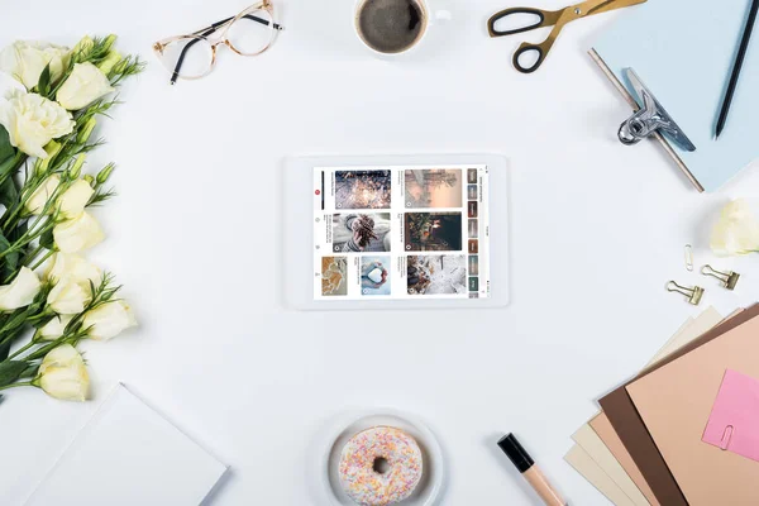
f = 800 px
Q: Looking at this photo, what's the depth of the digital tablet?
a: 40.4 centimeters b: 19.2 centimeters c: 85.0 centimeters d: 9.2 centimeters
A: c
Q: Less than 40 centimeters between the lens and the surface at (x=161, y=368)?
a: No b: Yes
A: a
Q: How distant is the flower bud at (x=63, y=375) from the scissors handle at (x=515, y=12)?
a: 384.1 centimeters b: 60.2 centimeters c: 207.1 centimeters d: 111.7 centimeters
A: b
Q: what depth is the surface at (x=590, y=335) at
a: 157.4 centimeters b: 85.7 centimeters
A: b
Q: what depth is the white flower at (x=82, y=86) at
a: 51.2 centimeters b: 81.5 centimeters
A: b
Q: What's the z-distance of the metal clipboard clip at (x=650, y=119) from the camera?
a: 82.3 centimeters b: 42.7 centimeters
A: a
